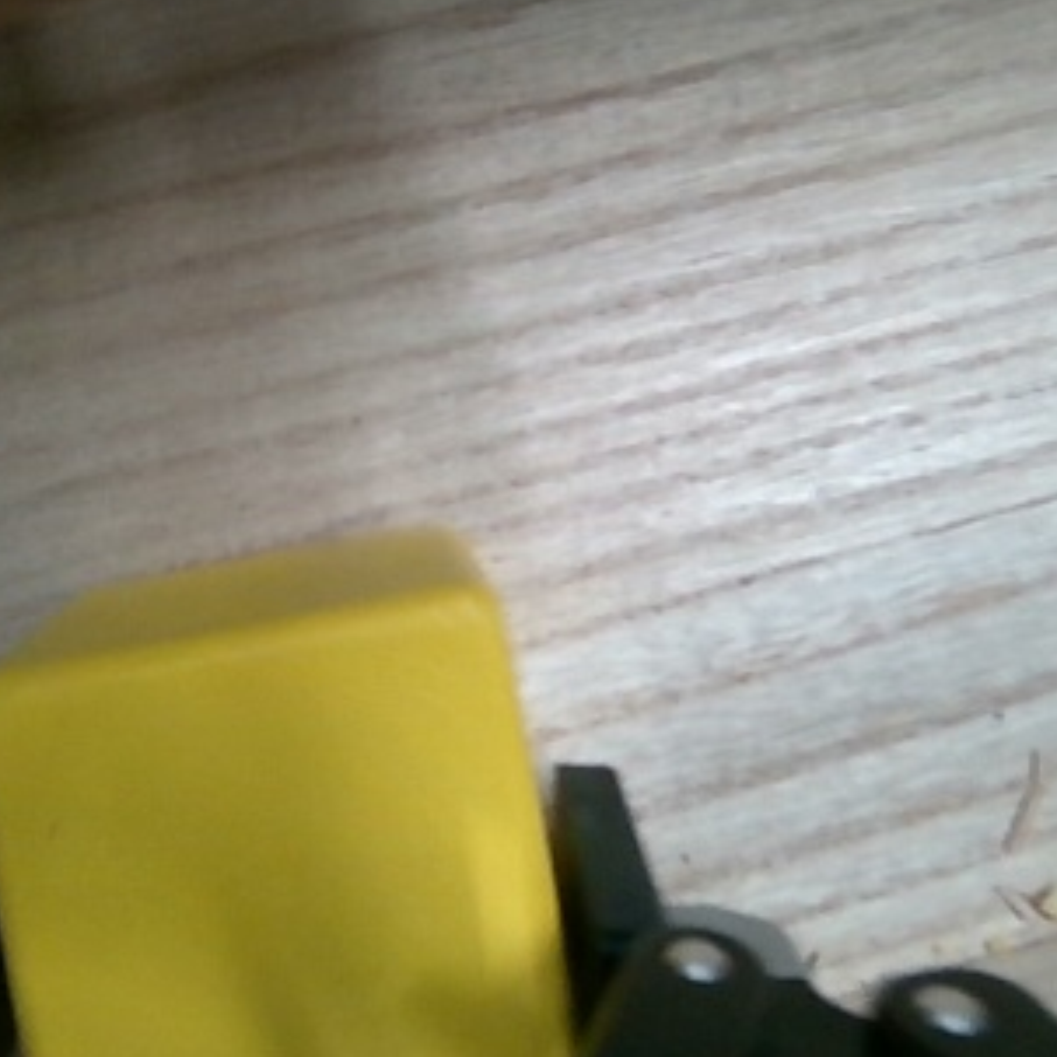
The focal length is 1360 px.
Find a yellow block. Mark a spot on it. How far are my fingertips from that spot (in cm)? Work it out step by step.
Where the fingertips would meet: at (318, 834), depth ≈ 16.4 cm
Yellow block: at (264, 827), depth ≈ 11.9 cm
Ahead = object depth - fingertip depth = 11.9 - 16.4 = -4.5 cm
Right of the fingertips ≈ -0.2 cm
Down from the fingertips ≈ -1.7 cm
Straight-line distance = √(ahead² + right² + down²) = √((-4.5)² + (-0.2)² + (-1.7)²) = 4.8 cm
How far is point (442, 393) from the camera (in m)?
0.170
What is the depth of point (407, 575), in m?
0.133
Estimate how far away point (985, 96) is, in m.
0.173
